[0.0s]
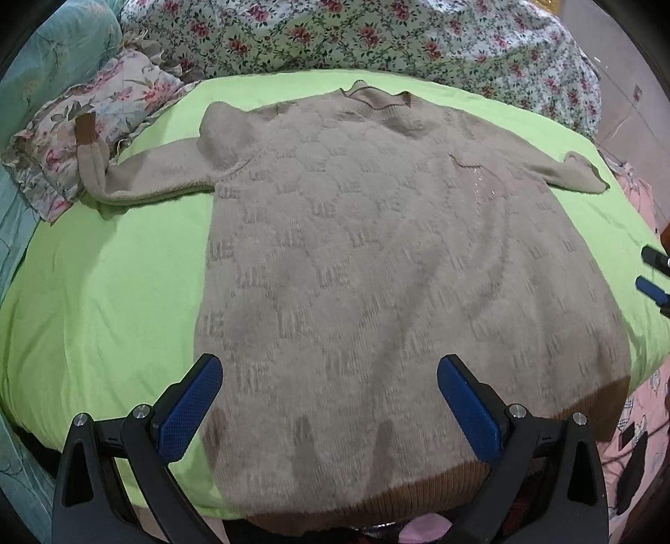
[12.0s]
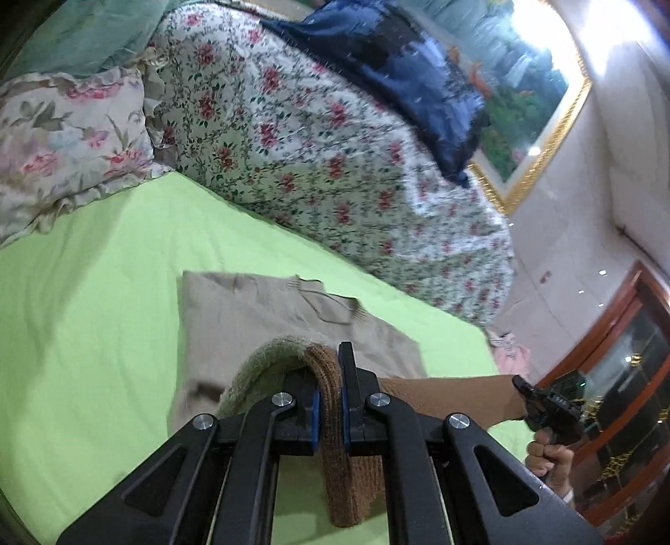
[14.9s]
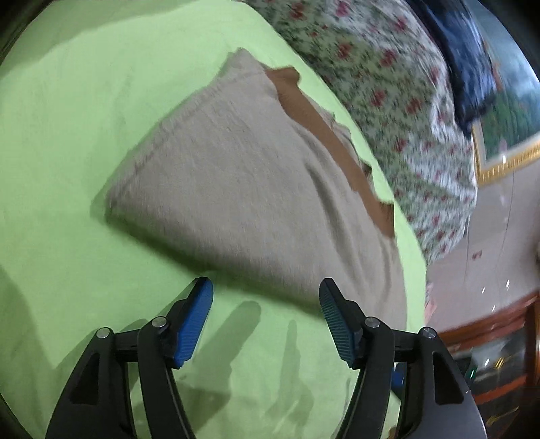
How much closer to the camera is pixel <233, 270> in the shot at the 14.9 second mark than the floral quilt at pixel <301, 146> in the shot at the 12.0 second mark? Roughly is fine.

0.30 m

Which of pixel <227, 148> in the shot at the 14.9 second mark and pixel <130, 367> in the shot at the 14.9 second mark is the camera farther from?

Pixel <227, 148> in the shot at the 14.9 second mark

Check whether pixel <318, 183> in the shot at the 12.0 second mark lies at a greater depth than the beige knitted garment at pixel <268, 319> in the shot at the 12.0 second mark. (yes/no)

Yes

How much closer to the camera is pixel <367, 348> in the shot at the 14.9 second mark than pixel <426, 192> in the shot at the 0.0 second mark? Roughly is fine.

0.20 m

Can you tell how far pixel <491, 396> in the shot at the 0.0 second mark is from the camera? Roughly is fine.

0.07 m

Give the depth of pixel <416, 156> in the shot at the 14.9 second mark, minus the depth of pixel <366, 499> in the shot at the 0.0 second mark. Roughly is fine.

0.32 m

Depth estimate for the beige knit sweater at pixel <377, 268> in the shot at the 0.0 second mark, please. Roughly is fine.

0.21 m

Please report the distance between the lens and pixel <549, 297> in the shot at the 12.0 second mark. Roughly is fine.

1.33 m

